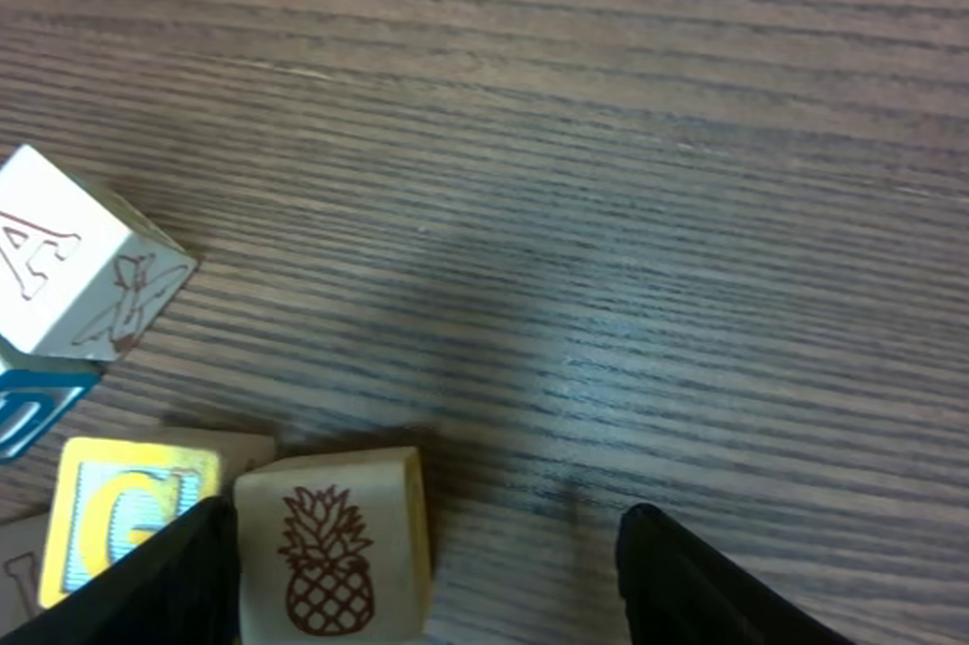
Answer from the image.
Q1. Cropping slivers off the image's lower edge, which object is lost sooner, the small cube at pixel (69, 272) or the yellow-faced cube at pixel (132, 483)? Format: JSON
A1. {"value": "the yellow-faced cube"}

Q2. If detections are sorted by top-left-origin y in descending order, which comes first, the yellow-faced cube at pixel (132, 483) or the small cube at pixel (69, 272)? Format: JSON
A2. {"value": "the yellow-faced cube"}

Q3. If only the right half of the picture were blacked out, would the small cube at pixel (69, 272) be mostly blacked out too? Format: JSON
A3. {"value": "no"}

